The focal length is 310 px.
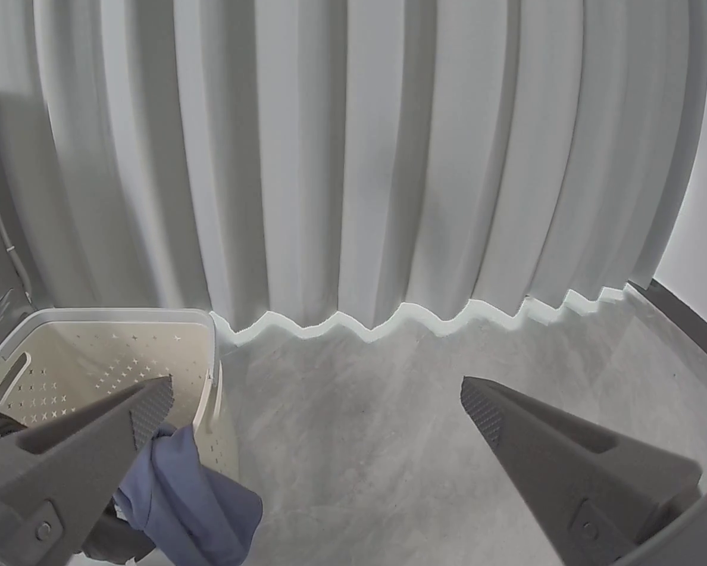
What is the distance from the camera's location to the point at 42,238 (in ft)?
1.972

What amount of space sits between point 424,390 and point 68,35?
122.4 cm

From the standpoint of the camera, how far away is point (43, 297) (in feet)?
2.112

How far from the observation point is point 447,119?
653mm

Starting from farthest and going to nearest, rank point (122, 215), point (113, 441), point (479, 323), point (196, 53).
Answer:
point (479, 323) > point (122, 215) > point (196, 53) > point (113, 441)

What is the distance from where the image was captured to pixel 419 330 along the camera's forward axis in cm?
96.3

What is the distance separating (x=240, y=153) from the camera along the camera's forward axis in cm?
62.3

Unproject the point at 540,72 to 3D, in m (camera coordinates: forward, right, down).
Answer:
(0.586, 0.468, -0.476)

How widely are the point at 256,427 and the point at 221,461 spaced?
248 millimetres

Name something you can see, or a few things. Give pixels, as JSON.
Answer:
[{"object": "clothes", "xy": [197, 505]}]

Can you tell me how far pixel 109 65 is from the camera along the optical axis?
0.467 metres

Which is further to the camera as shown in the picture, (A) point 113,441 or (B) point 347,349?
(B) point 347,349

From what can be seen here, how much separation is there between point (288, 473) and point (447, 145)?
799 millimetres

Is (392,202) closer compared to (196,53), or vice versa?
(196,53)

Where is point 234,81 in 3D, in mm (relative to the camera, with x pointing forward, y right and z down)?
(533, -244, -419)

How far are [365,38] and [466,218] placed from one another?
49.0cm

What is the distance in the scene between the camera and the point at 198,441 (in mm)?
316

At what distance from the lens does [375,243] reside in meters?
0.773
